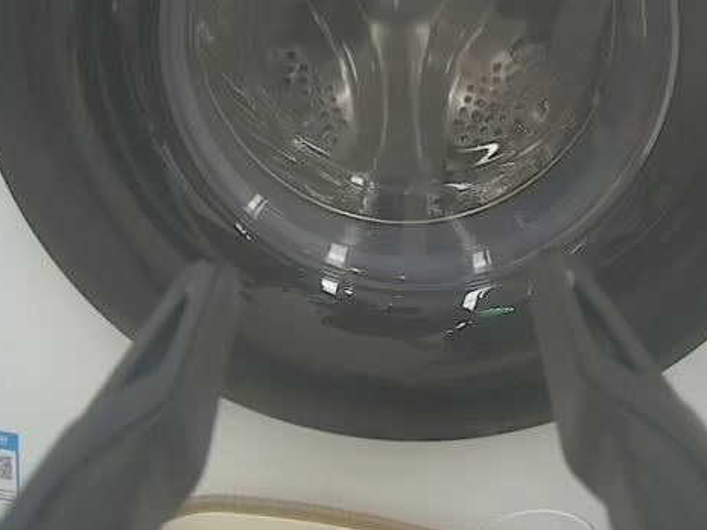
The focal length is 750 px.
Input: Estimate the real-world distance between the spot at (222, 234) and the spot at (184, 58). Reply in plain English.
Output: The spot at (222, 234) and the spot at (184, 58) sit about 0.109 m from each other.
Input: Is the spot at (222, 234) nearer the camera than the spot at (371, 492) is? (Y/N)
Output: Y
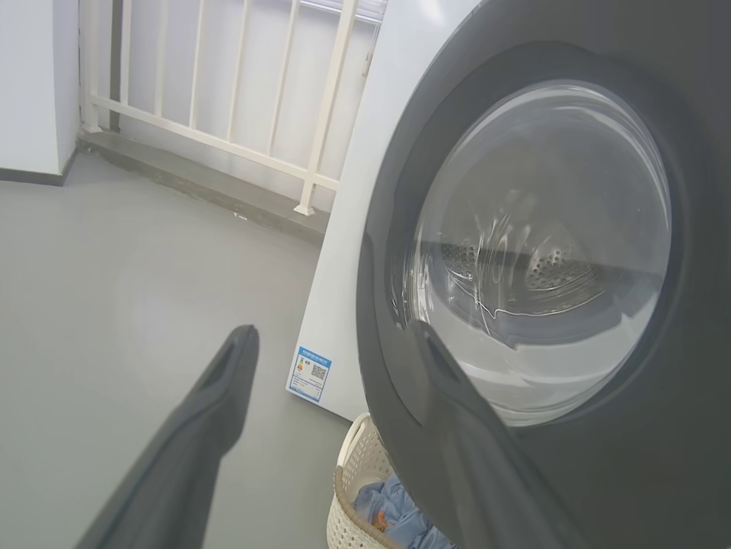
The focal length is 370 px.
Input: Estimate the real-world distance between the spot at (314, 200) and the white railing located at (238, 75). Reply in plain English.
Output: The spot at (314, 200) and the white railing located at (238, 75) sit about 0.525 m from each other.
Input: Is the white railing located at (238, 75) nearer the camera than the blue label located at (311, 374) is? (Y/N)
Output: N
